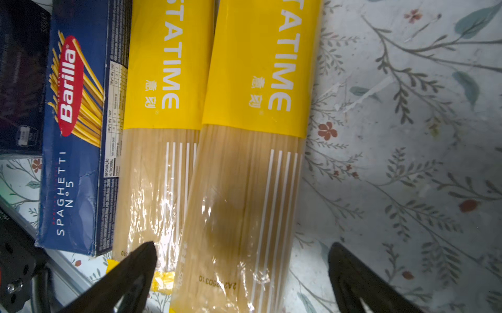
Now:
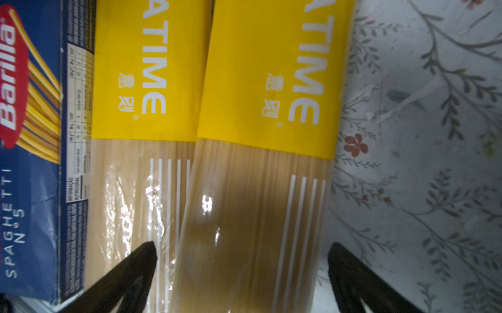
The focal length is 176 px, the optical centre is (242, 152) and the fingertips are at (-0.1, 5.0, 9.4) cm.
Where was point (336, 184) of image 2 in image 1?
[313, 163]
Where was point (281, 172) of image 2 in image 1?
[263, 148]
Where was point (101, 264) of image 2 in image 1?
[125, 230]
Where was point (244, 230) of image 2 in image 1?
[235, 194]
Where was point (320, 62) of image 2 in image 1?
[291, 66]
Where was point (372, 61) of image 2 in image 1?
[338, 65]
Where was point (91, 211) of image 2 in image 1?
[120, 186]
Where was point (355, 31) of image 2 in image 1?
[324, 43]
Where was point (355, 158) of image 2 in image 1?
[327, 141]
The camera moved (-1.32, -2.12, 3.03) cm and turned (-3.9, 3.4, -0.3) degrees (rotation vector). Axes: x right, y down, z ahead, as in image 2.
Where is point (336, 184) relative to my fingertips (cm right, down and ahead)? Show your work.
Same point in image 1: (313, 163)
Lens distortion: small
Corrected for the turn = (313, 163) rotated by (3.9, -3.4, 0.3) degrees = (301, 151)
Disparity in x = 301 - 336 = -35 px
Pixels from centre = 301 - 242 = 59 px
Depth = (focal length * move right - pixels from centre * move ahead) / disparity = (176 * (-1.32) - 59 * 3.03) / (-35) = (-232.32 - 178.77) / (-35) = -411.09 / (-35) = 11.7 cm
Right of the camera = (x - centre x) * depth / focal length = (336 - 242) * 11.7 / 176 = 6.2 cm
Down from the camera = (y - centre y) * depth / focal length = (184 - 152) * 11.7 / 176 = 2.1 cm
From the fingertips = (right, down, depth) - fingertips = (6.2, 2.1, 11.7) - (-0.1, 5.0, 9.4) = (6.3, -2.9, 2.3) cm
Is that point where the fingertips would close? no
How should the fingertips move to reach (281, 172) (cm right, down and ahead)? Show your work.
Same point in image 1: (263, 148)
Lens distortion: small
Corrected for the turn = (263, 148) rotated by (3.9, -3.4, 0.3) degrees = (253, 136)
Disparity in y = 136 - 172 = -36 px
Pixels from centre = 136 - 152 = -16 px
Depth = (focal length * move down - pixels from centre * move ahead) / disparity = (176 * (-2.12) - (-16) * 3.03) / (-36) = (-373.12 - (-48.48)) / (-36) = -324.64 / (-36) = 9.0 cm
Right of the camera = (x - centre x) * depth / focal length = (281 - 242) * 9.0 / 176 = 2.0 cm
Down from the camera = (y - centre y) * depth / focal length = (172 - 152) * 9.0 / 176 = 1.0 cm
From the fingertips = (right, down, depth) - fingertips = (2.0, 1.0, 9.0) - (-0.1, 5.0, 9.4) = (2.1, -4.0, -0.4) cm
Is that point where the fingertips would close? no
